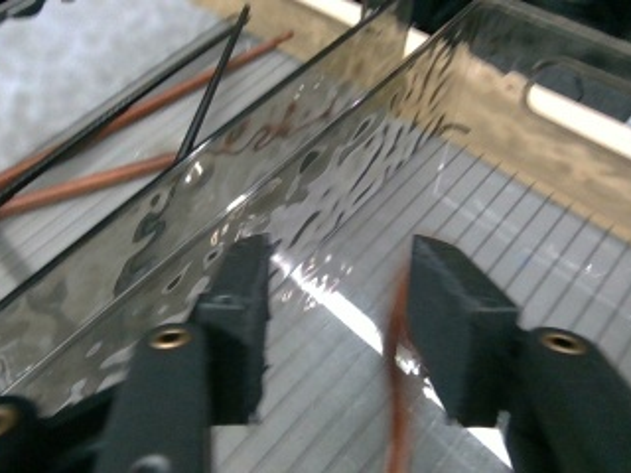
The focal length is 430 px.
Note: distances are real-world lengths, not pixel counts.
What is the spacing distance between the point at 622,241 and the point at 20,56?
12.71 inches

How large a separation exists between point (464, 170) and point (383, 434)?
5.56 inches

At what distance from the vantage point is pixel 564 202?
0.722 feet

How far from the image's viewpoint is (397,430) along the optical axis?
172 mm

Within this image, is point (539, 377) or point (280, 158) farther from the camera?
point (280, 158)

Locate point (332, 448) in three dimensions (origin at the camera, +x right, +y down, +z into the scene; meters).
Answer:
(0.006, 0.084, 0.170)

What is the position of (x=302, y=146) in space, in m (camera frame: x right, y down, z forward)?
(-0.005, -0.032, 0.152)

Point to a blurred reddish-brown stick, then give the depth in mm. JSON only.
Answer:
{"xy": [397, 385], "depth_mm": 180}

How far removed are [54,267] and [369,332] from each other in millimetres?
127

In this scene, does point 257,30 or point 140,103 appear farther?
point 257,30

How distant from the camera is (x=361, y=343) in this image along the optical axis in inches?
7.47

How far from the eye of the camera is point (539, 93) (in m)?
0.20

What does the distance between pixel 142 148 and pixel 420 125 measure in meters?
0.16

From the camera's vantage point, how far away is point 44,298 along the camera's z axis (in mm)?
134

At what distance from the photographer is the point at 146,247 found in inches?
6.22

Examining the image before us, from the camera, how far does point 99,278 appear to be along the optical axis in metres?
0.15

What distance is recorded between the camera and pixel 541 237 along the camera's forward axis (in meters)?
0.21

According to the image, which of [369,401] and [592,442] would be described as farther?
[369,401]
